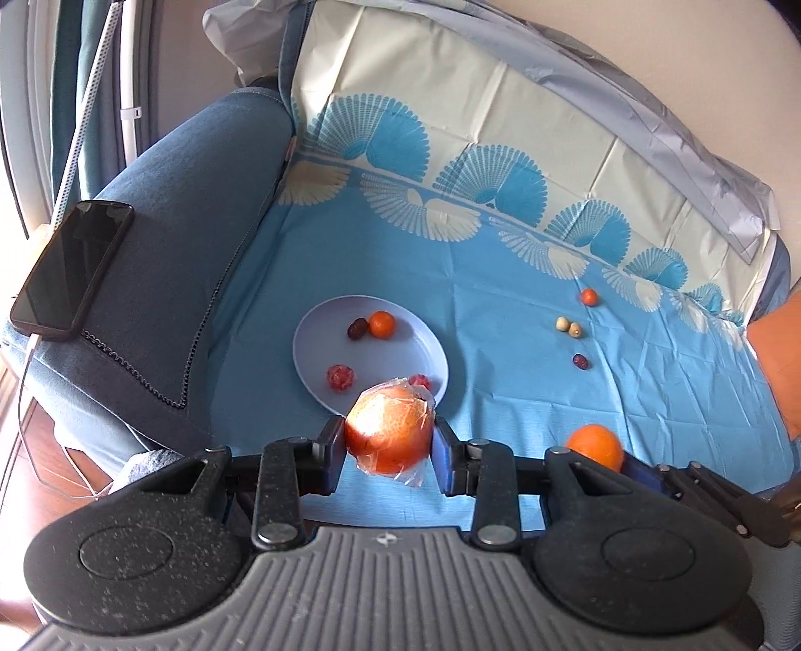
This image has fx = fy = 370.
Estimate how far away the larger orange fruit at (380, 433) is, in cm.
13.4
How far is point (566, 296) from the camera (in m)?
0.701
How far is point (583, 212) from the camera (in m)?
0.775
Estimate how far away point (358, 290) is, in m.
0.545
